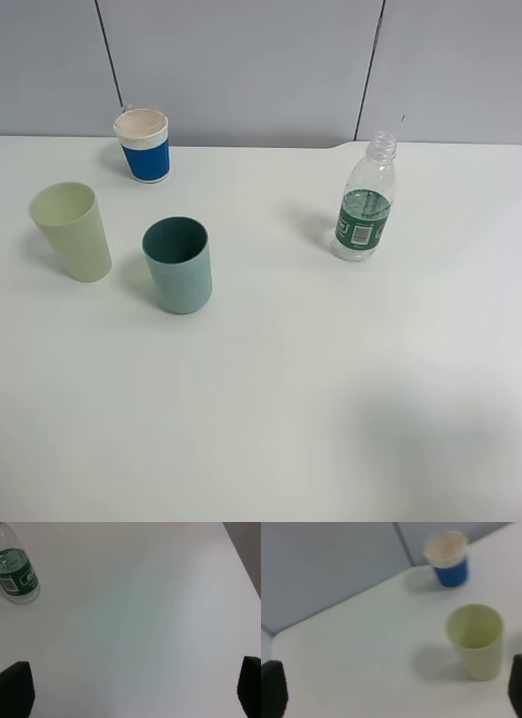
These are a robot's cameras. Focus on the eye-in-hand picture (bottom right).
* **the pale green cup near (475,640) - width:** 2.4 in.
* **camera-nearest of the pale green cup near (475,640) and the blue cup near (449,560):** The pale green cup.
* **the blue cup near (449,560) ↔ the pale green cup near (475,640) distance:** 6.3 in.
